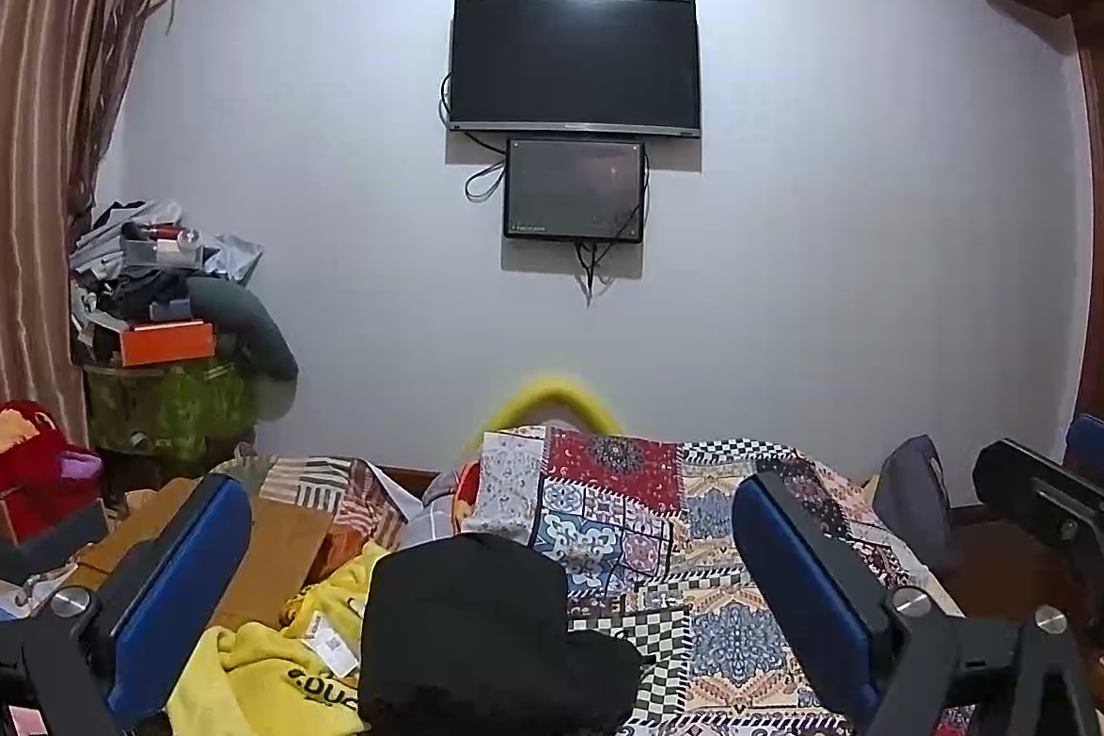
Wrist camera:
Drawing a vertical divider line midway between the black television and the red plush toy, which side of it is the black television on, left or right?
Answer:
Right
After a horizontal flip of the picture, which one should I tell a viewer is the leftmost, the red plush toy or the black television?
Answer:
The black television
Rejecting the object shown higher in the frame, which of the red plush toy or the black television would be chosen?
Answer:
The red plush toy
